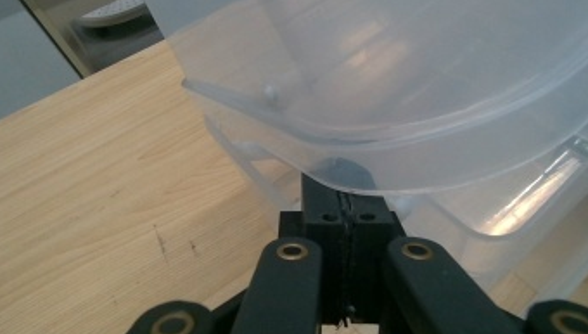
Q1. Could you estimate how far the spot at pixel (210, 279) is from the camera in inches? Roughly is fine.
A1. 10 inches.

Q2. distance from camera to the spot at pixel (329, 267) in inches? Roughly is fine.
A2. 3 inches.

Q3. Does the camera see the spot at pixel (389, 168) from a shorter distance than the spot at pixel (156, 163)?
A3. Yes.

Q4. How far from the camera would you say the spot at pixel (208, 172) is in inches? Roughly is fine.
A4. 12 inches.

